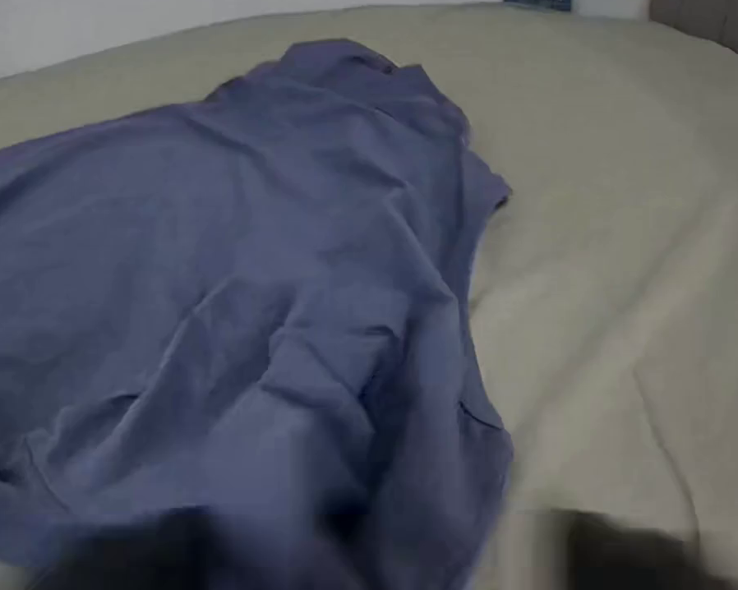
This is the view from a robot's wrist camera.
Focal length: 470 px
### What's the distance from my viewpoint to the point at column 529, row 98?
roughly 0.444 metres

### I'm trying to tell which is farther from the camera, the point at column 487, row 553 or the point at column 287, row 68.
the point at column 287, row 68

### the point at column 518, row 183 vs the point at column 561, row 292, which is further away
the point at column 518, row 183

